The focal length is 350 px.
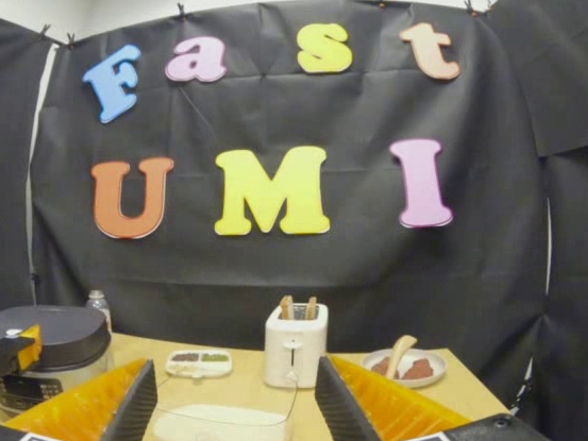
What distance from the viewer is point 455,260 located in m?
0.972

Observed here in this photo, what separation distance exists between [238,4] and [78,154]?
998mm

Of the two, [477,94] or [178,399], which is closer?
[178,399]

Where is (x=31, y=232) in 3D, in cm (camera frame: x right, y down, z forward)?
(-97.0, 4.3, 99.3)

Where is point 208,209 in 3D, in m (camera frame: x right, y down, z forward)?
(-0.271, -0.040, 1.065)

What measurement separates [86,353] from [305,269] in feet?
2.307

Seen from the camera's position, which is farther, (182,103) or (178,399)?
(182,103)

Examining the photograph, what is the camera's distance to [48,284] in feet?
3.193

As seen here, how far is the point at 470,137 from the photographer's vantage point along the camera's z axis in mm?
1008

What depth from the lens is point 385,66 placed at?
1091 millimetres

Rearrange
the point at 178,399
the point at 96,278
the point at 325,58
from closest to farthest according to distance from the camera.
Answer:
the point at 178,399 → the point at 96,278 → the point at 325,58

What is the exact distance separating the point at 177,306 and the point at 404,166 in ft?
2.889

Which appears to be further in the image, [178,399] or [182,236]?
[182,236]

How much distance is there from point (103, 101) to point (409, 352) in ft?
4.576

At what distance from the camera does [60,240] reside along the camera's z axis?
99.3cm

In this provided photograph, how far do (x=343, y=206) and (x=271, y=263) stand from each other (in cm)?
29.5

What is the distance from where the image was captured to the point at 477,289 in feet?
3.126

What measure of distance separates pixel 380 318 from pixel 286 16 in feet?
4.259

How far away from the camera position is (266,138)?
1092 millimetres

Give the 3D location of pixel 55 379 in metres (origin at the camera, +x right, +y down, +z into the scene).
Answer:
(-0.331, 0.265, 0.350)

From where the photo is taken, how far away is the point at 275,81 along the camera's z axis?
3.661ft

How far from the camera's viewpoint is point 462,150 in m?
1.003

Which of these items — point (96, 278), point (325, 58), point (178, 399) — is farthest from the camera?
point (325, 58)
